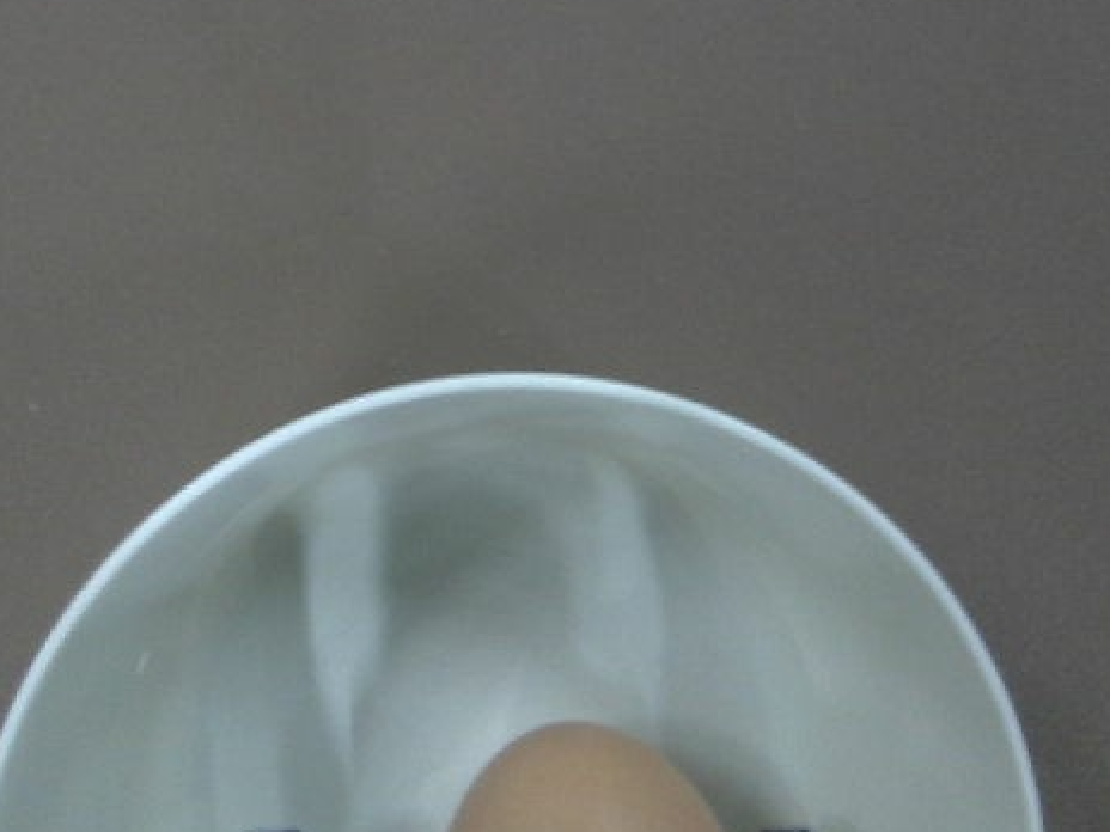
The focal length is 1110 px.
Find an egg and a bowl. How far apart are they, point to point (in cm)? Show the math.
Egg: at (570, 782), depth ≈ 14.9 cm
Bowl: at (441, 567), depth ≈ 16.6 cm
Gap across the image ≈ 3.0 cm
Depth gap = 16.6 - 14.9 = 1.7 cm
Total distance = √(gap across the image² + depth gap²) = √(3.0² + 1.7²) = 3.4 cm
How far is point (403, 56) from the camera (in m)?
0.17
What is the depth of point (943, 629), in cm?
12.9
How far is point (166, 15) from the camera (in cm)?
16.8
